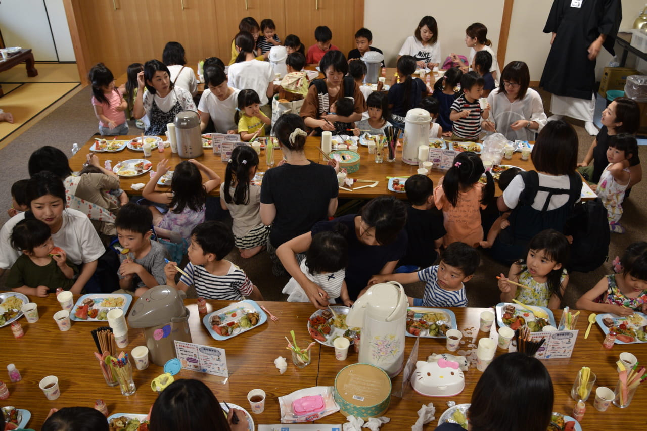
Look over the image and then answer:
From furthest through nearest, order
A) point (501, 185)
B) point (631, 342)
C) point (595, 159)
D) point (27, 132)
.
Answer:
1. point (27, 132)
2. point (595, 159)
3. point (501, 185)
4. point (631, 342)

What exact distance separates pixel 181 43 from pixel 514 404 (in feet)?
23.5

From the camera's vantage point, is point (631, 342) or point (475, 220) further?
point (475, 220)

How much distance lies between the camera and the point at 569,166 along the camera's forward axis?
3016 mm

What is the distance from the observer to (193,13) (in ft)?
23.4

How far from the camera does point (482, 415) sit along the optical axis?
142 centimetres

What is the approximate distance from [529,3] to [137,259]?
635cm

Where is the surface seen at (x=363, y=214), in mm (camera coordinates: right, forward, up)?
(184, 2309, 2)

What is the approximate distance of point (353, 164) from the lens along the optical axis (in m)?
3.60

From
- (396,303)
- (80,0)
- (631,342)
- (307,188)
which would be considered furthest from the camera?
(80,0)

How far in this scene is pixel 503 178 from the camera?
3.36m

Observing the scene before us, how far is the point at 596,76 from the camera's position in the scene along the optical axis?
7172 millimetres

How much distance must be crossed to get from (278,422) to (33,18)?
834 cm

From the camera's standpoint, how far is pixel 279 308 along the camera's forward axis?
2.28 metres

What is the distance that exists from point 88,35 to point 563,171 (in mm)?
6891

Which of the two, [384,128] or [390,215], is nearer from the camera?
[390,215]

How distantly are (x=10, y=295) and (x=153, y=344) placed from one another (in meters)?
0.91

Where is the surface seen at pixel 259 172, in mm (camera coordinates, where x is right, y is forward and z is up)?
(-463, 3607, 315)

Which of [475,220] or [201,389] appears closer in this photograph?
[201,389]

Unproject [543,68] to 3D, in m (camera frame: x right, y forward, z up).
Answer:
(3.16, 7.17, 2.12)

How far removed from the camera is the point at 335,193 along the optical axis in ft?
9.57

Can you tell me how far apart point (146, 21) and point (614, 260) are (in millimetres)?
6702

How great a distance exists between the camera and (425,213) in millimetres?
3104
